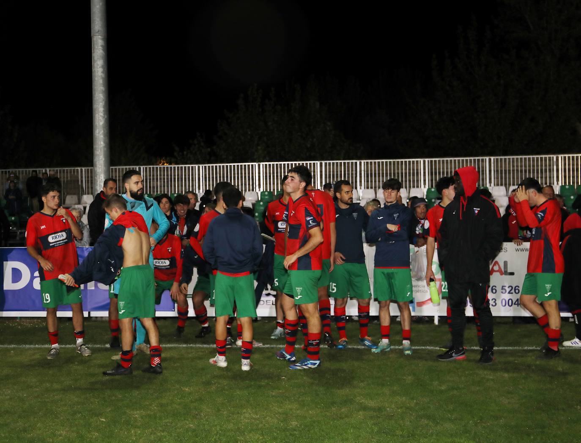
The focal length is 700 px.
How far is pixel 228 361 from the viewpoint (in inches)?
334

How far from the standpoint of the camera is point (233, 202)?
796cm

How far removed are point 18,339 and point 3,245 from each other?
5402mm

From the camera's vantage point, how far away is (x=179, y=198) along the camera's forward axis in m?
11.6

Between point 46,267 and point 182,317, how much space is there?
229cm

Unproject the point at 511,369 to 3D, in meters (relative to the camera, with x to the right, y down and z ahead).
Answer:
(2.48, 1.65, 7.89)

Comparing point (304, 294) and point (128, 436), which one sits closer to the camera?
point (128, 436)

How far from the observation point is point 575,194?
18609 mm

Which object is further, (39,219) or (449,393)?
(39,219)

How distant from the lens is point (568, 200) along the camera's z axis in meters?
18.4

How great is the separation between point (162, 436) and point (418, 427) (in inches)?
81.9

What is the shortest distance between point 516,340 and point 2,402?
22.0ft

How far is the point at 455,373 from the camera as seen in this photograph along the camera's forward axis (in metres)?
7.70

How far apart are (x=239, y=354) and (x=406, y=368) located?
2188 mm

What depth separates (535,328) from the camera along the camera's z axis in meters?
10.8

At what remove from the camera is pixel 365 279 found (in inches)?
367

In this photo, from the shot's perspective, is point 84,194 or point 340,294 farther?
point 84,194

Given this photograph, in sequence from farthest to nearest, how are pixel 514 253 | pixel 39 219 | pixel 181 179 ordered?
pixel 181 179, pixel 514 253, pixel 39 219

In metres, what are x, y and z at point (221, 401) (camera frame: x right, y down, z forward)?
(-0.65, 1.70, 6.64)

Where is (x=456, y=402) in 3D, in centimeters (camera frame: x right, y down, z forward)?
(155, 168, 655)

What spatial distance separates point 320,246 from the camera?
26.1 ft

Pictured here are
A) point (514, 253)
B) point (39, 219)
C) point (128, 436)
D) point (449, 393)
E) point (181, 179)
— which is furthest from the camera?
point (181, 179)

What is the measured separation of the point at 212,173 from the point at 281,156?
12.2 meters
